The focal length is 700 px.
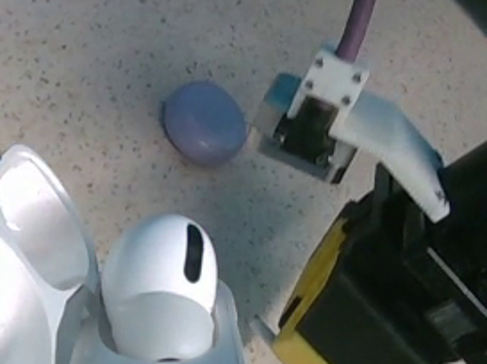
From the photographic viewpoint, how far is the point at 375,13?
57.6 centimetres

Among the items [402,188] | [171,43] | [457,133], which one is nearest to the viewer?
[402,188]

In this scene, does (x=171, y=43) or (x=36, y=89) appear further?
(x=171, y=43)

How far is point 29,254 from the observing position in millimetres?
81

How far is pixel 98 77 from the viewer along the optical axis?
1.229ft

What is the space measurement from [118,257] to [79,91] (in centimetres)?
29.2

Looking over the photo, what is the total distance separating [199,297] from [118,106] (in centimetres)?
30.3

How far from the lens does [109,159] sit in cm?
35.4

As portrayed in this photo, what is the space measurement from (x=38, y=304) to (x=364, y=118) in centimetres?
20.5

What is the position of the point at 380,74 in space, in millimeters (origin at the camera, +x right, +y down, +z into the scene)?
(101, -81, 541)

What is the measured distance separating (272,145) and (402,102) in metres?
0.293

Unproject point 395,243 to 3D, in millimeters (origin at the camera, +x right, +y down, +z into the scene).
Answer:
(56, 23, 275)

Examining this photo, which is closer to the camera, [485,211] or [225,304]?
[225,304]

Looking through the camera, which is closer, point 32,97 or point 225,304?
point 225,304

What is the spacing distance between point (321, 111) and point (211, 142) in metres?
0.127

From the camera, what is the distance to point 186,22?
0.438 metres

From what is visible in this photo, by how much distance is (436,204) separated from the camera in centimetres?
26.9

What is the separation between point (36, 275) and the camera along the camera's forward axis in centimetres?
7.7

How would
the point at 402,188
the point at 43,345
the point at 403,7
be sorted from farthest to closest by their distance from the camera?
the point at 403,7 → the point at 402,188 → the point at 43,345

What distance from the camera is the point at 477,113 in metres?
0.597

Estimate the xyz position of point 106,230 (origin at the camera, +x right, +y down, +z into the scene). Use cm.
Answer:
(-6.8, 2.4, 33.8)

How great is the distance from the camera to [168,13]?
0.433 metres

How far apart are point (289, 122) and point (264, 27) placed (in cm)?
23.5
